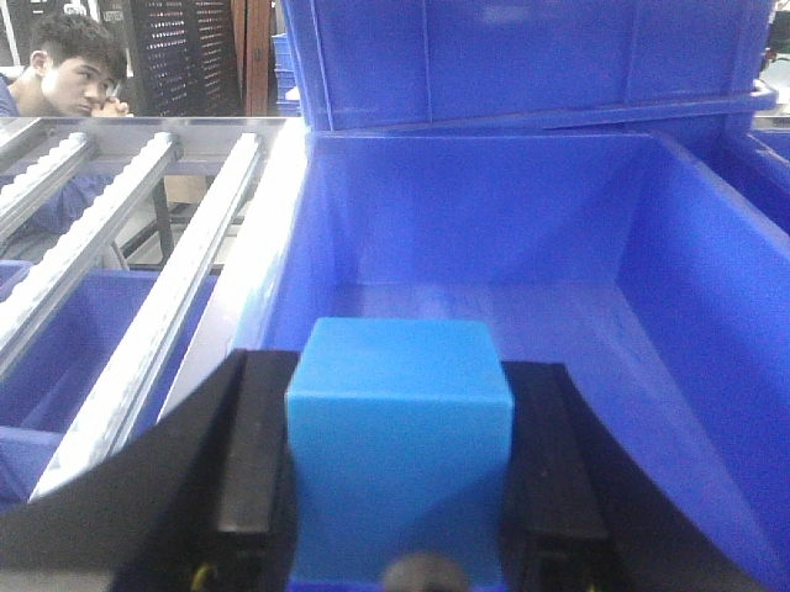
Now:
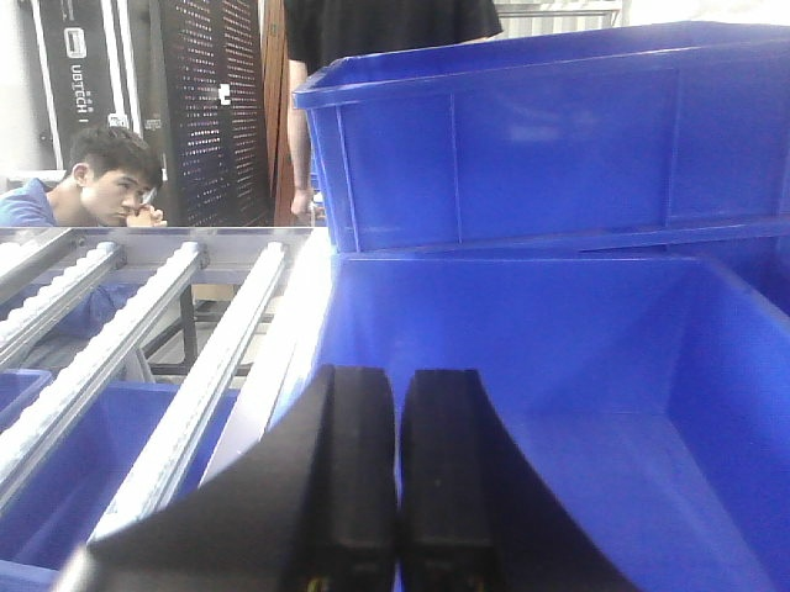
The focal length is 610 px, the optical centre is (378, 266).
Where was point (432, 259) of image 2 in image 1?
[404, 138]
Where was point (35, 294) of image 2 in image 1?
[11, 182]
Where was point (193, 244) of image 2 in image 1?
[165, 135]
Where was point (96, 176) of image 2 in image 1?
[56, 65]
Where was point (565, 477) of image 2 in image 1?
[522, 335]
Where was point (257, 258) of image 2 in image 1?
[231, 149]
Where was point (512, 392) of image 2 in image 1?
[477, 265]
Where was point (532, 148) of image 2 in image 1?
[501, 25]
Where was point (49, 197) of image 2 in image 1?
[12, 90]
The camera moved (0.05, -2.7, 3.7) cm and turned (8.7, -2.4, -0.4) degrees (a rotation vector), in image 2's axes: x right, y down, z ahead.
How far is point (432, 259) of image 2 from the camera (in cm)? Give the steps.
Same point in image 1: (404, 138)
Lens distortion: small
With the camera's turn undone = (404, 138) rotated by (-8.7, 2.4, 0.4) degrees = (429, 232)
Shift in y = 232 - 259 = -27 px
Pixels from centre = 232 - 266 = -34 px
Depth = (focal length × move down - pixels from centre × move ahead) / shift = (610 × (-2.7) - (-34) × 3.7) / (-27) = (-1647 - (-125.8)) / (-27) = -1521.2 / (-27) = 56.3 cm
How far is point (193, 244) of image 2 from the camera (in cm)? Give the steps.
Same point in image 1: (165, 135)
Lens distortion: small
With the camera's turn undone = (165, 135) rotated by (-8.7, 2.4, 0.4) degrees = (198, 229)
Shift in y = 229 - 244 = -15 px
Pixels from centre = 229 - 266 = -37 px
Depth = (focal length × move down - pixels from centre × move ahead) / shift = (610 × (-2.7) - (-37) × 3.7) / (-15) = (-1647 - (-136.9)) / (-15) = -1510.1 / (-15) = 100.7 cm
